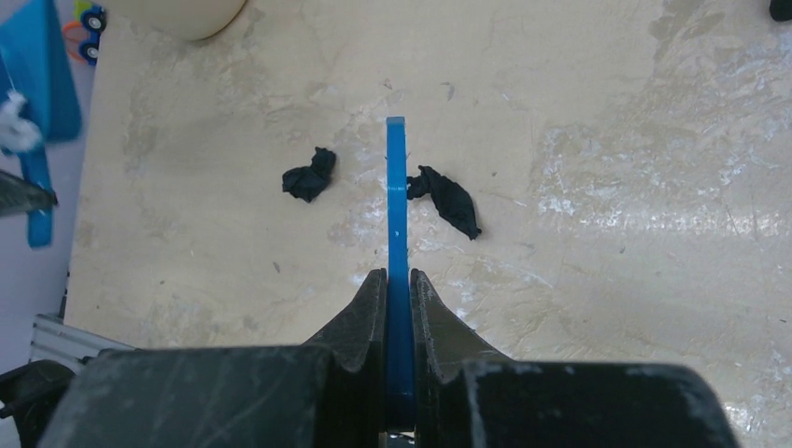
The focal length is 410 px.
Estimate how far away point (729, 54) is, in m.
0.298
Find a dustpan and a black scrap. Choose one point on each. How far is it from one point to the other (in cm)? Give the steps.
Dustpan: at (34, 63), depth ≈ 27.3 cm
Black scrap: at (452, 200), depth ≈ 37.4 cm
Offset in the image plane ≈ 30.8 cm
Depth offset = 37.4 - 27.3 = 10.1 cm
Total distance = √(offset in the image plane² + depth offset²) = √(30.8² + 10.1²) = 32.4 cm
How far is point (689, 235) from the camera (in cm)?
30.0
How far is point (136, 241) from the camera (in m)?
0.581
